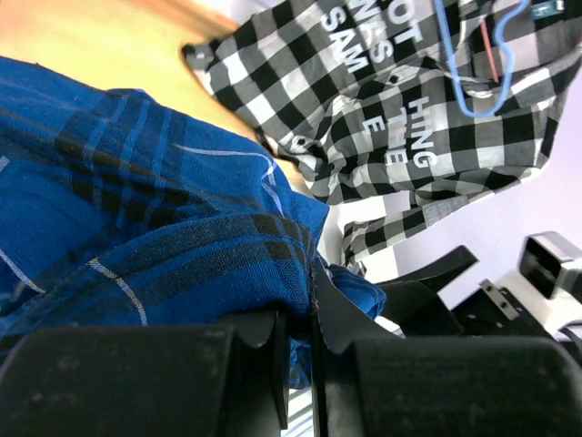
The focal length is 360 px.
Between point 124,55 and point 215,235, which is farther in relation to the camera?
point 124,55

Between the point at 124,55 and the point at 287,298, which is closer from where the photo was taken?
the point at 287,298

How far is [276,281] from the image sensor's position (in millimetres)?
92

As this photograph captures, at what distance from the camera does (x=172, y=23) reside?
20.58 inches

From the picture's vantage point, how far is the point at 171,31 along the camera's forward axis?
1.713ft

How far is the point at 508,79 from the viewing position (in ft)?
1.464

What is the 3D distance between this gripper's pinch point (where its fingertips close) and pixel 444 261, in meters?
0.235

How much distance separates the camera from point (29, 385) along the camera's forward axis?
0.103ft

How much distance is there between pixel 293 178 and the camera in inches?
24.63

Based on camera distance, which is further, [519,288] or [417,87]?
[417,87]

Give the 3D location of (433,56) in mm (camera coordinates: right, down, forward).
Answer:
(198, -234, 508)

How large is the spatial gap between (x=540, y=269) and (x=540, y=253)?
1.3 cm

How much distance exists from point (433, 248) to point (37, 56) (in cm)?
83.0

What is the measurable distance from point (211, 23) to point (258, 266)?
55.7cm

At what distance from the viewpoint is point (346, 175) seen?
0.652 meters

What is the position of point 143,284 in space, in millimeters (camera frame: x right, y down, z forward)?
(-42, 18, 97)

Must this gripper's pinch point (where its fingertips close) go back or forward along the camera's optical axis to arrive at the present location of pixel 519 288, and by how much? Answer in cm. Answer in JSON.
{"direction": "forward", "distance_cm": 15.8}

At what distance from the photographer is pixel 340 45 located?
0.563m

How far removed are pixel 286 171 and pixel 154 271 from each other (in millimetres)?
493

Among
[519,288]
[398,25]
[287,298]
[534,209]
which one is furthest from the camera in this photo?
[534,209]

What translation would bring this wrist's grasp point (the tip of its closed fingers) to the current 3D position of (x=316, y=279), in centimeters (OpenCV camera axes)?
(0.6, 0.0, -3.4)

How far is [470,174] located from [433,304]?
0.286 m

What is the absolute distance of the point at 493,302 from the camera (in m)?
0.311

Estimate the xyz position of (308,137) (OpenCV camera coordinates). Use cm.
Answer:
(2.2, -13.7, 60.3)

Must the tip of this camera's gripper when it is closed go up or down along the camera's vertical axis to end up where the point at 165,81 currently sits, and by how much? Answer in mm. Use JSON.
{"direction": "up", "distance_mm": 213}

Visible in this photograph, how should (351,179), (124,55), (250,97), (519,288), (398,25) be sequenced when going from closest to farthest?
1. (519,288)
2. (124,55)
3. (398,25)
4. (250,97)
5. (351,179)

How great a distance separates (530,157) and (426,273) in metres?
0.279
